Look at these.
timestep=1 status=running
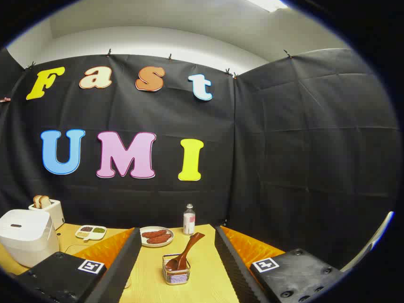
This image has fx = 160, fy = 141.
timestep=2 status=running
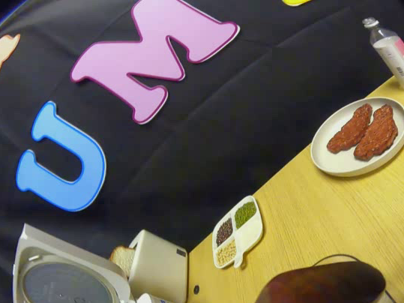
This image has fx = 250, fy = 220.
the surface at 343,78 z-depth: 55.9 cm.
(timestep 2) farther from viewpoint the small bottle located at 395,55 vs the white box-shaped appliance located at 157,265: The white box-shaped appliance.
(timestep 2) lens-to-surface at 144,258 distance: 51.7 cm.
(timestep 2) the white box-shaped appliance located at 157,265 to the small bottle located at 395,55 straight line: 72.2 cm.
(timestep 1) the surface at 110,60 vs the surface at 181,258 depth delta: 45.2 cm.
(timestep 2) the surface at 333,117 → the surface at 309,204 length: 23.6 cm.
